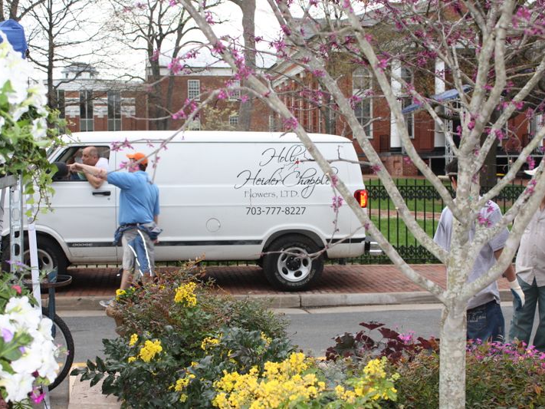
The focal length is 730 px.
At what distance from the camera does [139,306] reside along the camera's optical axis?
202 inches

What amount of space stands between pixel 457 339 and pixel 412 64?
1.80 meters

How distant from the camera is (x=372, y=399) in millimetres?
3437

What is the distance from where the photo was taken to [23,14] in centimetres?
2218

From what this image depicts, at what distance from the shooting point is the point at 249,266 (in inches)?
516

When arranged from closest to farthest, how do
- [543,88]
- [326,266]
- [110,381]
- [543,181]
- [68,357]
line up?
1. [543,181]
2. [110,381]
3. [68,357]
4. [543,88]
5. [326,266]

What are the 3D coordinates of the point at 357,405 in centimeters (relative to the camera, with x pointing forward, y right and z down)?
(333, 39, 92)

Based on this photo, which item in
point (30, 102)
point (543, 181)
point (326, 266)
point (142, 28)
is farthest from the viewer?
point (142, 28)

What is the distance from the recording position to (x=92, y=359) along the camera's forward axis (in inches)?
291

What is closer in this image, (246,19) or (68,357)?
(68,357)

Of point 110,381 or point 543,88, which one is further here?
point 543,88

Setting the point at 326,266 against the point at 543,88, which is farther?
the point at 326,266

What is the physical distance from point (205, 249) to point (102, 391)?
5.81m

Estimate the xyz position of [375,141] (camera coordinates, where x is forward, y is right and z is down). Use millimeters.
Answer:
(45725, 6461, -3953)

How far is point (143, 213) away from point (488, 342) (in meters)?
5.17

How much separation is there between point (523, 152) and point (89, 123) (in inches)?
2672

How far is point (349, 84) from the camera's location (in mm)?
24072

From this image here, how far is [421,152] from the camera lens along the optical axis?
43.3 meters

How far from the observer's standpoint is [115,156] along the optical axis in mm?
10270

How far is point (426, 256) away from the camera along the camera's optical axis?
13.5 meters

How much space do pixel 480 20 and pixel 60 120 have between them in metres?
2.12

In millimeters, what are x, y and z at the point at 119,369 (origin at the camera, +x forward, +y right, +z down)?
(4454, -936, 1006)

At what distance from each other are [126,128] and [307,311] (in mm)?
58531
